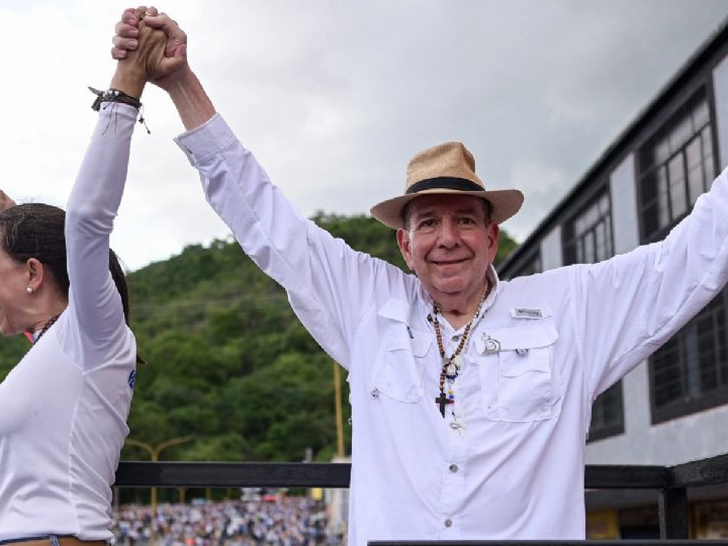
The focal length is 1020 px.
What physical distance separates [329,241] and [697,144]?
16.5 m

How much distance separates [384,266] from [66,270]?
892mm

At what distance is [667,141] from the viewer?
19758 millimetres

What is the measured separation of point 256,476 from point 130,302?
1.98ft

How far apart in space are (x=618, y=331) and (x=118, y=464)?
136cm

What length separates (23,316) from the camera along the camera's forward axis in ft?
8.47

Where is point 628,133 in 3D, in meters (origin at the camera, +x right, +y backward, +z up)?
(5.63, -21.54, 2.96)

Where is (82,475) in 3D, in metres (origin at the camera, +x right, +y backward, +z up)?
(-0.65, -2.37, -0.47)

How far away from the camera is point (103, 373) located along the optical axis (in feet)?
7.98

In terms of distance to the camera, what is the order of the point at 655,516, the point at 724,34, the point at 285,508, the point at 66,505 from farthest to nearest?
the point at 285,508
the point at 655,516
the point at 724,34
the point at 66,505

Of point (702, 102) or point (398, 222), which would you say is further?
point (702, 102)

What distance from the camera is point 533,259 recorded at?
101 feet

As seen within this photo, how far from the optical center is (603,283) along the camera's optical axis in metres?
2.79

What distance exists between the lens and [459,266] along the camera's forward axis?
278cm

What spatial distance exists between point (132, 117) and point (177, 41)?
0.35 meters

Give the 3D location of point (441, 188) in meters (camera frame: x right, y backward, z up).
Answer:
(0.21, -2.77, 0.23)

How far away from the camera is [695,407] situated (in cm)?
1776

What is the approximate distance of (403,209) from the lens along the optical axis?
2.97m

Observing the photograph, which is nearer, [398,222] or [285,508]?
[398,222]

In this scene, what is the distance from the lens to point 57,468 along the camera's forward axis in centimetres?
233

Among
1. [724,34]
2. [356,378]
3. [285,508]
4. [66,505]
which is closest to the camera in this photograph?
[66,505]

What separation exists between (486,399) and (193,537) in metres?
61.5
